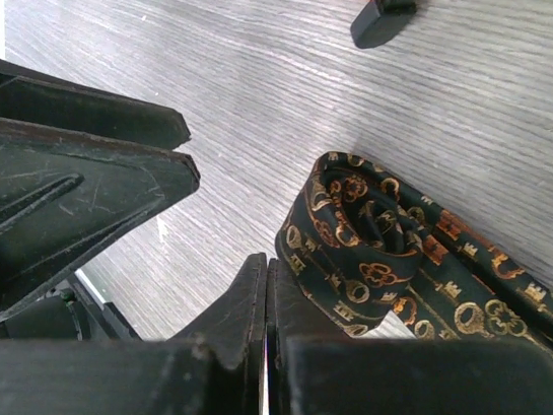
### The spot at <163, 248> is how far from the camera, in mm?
284 mm

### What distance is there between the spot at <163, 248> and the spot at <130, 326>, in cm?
9.7 cm

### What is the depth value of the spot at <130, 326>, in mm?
341 mm

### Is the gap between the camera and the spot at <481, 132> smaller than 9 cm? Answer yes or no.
No

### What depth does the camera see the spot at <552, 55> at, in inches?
4.8 in

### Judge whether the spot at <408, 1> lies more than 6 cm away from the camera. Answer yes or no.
Yes

